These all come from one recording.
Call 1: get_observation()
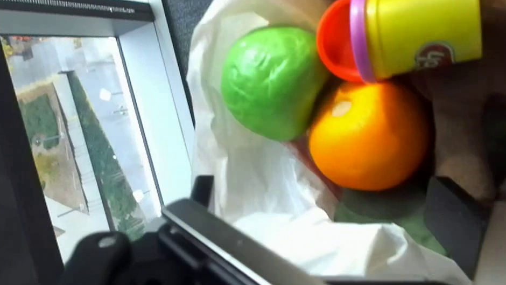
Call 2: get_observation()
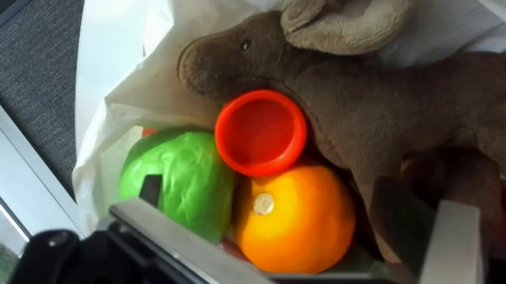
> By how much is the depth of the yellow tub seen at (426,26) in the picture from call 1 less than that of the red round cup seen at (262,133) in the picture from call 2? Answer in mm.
36 millimeters
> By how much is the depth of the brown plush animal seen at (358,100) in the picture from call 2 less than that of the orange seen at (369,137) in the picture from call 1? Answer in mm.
32 millimeters
